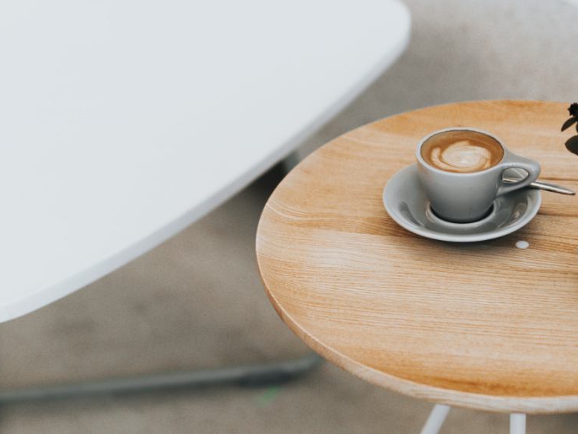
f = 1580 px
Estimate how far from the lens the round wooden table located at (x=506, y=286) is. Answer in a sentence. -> The round wooden table located at (x=506, y=286) has a depth from the camera of 1.39m.
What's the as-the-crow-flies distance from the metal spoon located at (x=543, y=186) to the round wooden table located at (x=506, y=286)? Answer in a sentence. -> In the real scene, the metal spoon located at (x=543, y=186) and the round wooden table located at (x=506, y=286) are separated by 0.14m, point to point.
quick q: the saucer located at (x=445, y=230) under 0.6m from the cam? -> no
